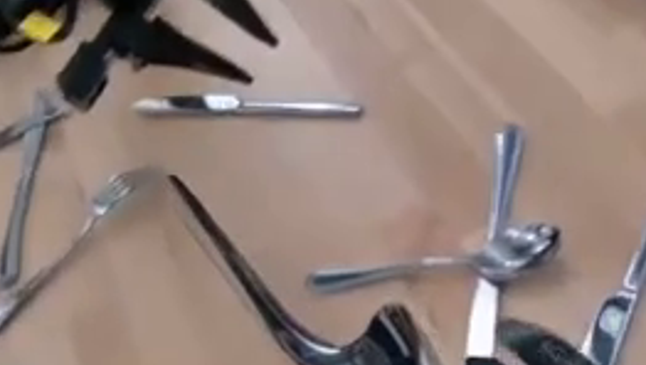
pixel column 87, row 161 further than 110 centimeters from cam No.
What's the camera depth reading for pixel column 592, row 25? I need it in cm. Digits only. 62.4
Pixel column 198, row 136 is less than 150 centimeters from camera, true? Yes.
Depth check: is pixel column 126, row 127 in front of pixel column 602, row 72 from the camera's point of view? No.
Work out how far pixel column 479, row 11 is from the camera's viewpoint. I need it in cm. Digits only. 67.5
